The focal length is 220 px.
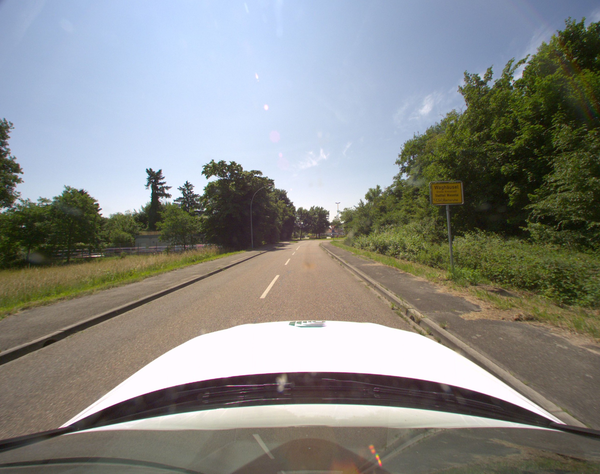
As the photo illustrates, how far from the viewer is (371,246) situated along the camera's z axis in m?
22.0

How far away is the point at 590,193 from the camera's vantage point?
8546mm

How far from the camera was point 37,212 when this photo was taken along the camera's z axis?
97.1 feet

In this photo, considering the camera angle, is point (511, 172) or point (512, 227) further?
point (512, 227)

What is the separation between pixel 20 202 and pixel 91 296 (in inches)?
1548

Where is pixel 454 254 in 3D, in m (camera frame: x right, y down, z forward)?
(6.73, 0.84, 10.06)

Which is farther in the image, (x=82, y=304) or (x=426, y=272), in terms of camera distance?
(x=426, y=272)

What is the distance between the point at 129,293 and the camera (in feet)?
20.6

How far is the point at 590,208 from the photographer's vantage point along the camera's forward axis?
932 cm

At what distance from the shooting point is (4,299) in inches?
263

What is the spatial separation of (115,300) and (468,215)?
23.4 m

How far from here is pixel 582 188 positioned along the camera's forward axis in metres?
9.47

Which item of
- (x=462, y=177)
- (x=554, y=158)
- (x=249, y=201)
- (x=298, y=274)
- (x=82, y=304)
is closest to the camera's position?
(x=82, y=304)

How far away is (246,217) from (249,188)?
4.48 meters

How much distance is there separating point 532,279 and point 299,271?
7.52 metres

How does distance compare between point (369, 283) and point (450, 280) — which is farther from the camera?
point (369, 283)

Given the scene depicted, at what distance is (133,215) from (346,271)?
74.0 m

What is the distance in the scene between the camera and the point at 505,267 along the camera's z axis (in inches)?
297

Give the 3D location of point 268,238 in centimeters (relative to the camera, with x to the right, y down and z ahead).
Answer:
(-786, 71, 4928)

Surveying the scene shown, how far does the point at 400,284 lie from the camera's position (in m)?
6.10

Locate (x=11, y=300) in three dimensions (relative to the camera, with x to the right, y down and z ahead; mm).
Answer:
(-8824, 1918, 6775)

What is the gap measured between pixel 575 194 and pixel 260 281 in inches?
508

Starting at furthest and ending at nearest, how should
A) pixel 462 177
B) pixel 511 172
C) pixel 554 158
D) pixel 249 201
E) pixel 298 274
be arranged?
pixel 249 201 → pixel 462 177 → pixel 511 172 → pixel 554 158 → pixel 298 274
